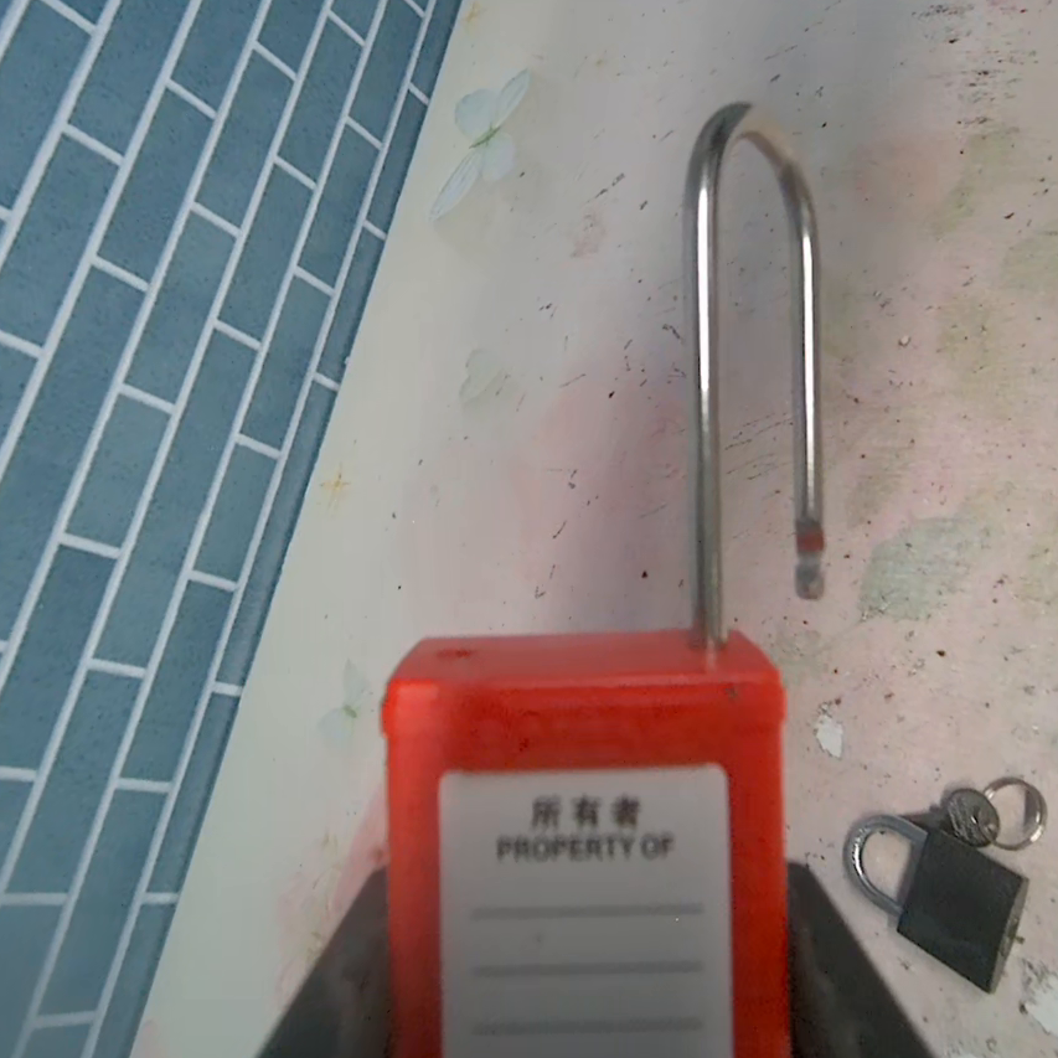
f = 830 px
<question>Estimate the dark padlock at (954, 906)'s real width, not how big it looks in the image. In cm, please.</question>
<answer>About 3.3 centimeters.</answer>
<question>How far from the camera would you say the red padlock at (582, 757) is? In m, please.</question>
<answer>Depth: 0.079 meters.</answer>
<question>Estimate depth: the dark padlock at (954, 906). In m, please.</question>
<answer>The camera is 0.249 meters from the dark padlock at (954, 906).</answer>
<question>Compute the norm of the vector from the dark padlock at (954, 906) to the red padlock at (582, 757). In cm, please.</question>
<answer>Looks like 22.9 centimeters.</answer>
